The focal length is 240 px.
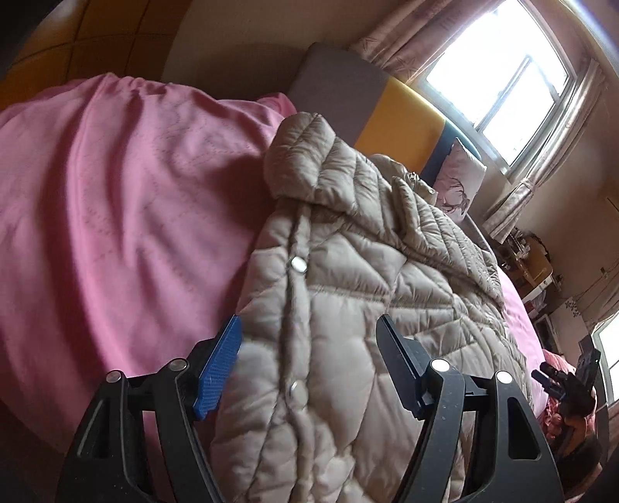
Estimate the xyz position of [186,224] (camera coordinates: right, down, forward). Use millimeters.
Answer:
(-109, -31, 192)

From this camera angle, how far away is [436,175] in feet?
3.443

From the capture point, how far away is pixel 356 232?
0.244 metres

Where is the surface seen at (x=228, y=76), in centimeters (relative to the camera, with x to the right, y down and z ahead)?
(-46.7, -106.1, 102.0)

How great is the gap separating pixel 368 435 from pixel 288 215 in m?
0.196

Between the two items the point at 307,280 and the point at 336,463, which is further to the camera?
the point at 307,280

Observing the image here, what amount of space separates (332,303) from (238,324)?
0.074 meters

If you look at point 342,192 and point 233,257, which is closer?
point 233,257

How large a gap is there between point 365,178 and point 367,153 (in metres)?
0.839

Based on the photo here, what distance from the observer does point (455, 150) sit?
37.13 inches

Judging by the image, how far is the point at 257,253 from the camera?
0.582 feet

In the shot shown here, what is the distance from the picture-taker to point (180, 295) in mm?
144

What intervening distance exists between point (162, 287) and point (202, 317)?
0.036m

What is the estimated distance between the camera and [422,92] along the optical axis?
1074 mm

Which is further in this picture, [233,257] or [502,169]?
[502,169]

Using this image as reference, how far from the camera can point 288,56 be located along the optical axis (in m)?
0.956

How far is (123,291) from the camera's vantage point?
4.89 inches

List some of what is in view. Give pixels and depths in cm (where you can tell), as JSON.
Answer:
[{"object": "pink bedspread", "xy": [116, 217], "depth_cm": 16.0}, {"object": "bright window", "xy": [499, 81]}]
